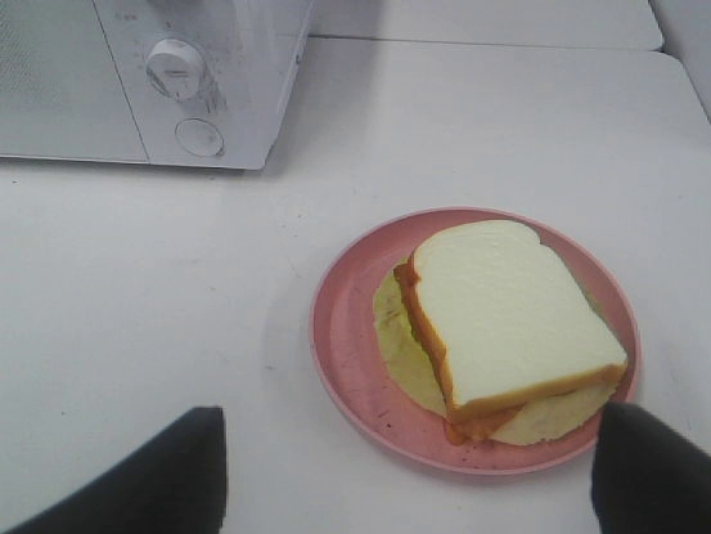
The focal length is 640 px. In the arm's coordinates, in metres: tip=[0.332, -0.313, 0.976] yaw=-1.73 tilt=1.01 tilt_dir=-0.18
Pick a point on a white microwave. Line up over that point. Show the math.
White microwave: pixel (158, 82)
Spot straight below the gripper: below the image
Gap right in the image ≈ -0.164 m
Gap up in the image ≈ 0.338 m
Image right, in the arm's axes = (cos(yaw), sin(yaw)) = (cos(-1.73), sin(-1.73)) = (-0.159, -0.987)
Image up, in the arm's axes = (-sin(yaw), cos(yaw)) = (0.987, -0.159)
Move = gap right · image right + gap up · image up = -0.164 · (-0.159, -0.987) + 0.338 · (0.987, -0.159) = (0.360, 0.108) m
New position = tip + move = (0.332, -0.313) + (0.360, 0.108) = (0.692, -0.205) m
Distance to move = √(0.360² + 0.108²) = 0.376 m
Lined up before the move (within 0.02 m)? 0.376 ≥ 0.02, so no
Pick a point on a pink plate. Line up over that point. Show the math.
Pink plate: pixel (358, 382)
Spot straight below the gripper: below the image
Gap right in the image ≈ -0.020 m
Gap up in the image ≈ 0.145 m
Image right, in the arm's axes = (cos(yaw), sin(yaw)) = (cos(-1.73), sin(-1.73)) = (-0.159, -0.987)
Image up, in the arm's axes = (-sin(yaw), cos(yaw)) = (0.987, -0.159)
Move = gap right · image right + gap up · image up = -0.020 · (-0.159, -0.987) + 0.145 · (0.987, -0.159) = (0.146, -0.003) m
New position = tip + move = (0.332, -0.313) + (0.146, -0.003) = (0.478, -0.316) m
Distance to move = √(0.146² + (-0.003)²) = 0.146 m
Lined up before the move (within 0.02 m)? 0.146 ≥ 0.02, so no
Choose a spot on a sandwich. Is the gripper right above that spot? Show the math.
Sandwich: pixel (493, 337)
Spot straight below the gripper: below the image
Gap right in the image ≈ 0.058 m
Gap up in the image ≈ 0.148 m
Image right, in the arm's axes = (cos(yaw), sin(yaw)) = (cos(-1.73), sin(-1.73)) = (-0.159, -0.987)
Image up, in the arm's axes = (-sin(yaw), cos(yaw)) = (0.987, -0.159)
Move = gap right · image right + gap up · image up = 0.058 · (-0.159, -0.987) + 0.148 · (0.987, -0.159) = (0.137, -0.081) m
New position = tip + move = (0.332, -0.313) + (0.137, -0.081) = (0.469, -0.394) m
Distance to move = √(0.137² + (-0.081)²) = 0.159 m
Lined up (within 0.02 m)? 0.159 ≥ 0.02, so no
